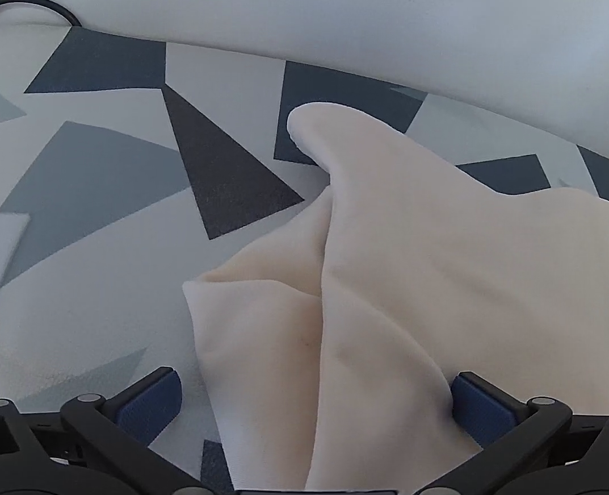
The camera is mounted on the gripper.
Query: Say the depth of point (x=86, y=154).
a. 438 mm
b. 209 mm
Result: b. 209 mm
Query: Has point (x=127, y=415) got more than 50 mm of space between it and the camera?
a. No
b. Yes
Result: b. Yes
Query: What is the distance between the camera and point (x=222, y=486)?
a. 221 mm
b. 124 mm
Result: b. 124 mm
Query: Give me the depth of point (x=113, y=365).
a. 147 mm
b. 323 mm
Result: a. 147 mm
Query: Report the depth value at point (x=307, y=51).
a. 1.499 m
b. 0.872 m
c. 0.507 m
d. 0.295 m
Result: d. 0.295 m
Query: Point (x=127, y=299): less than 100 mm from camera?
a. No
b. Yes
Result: a. No
